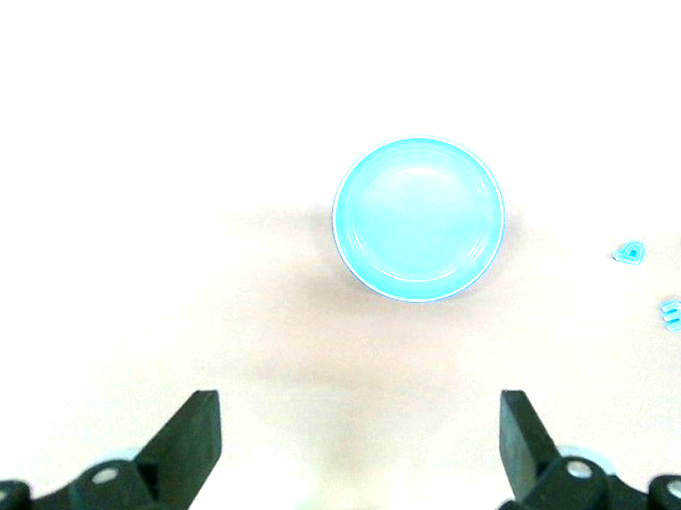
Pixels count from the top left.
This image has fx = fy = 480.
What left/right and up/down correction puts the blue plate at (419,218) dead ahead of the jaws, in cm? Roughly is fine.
Right by 4 cm, up by 3 cm.
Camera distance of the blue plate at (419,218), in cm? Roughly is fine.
57 cm.
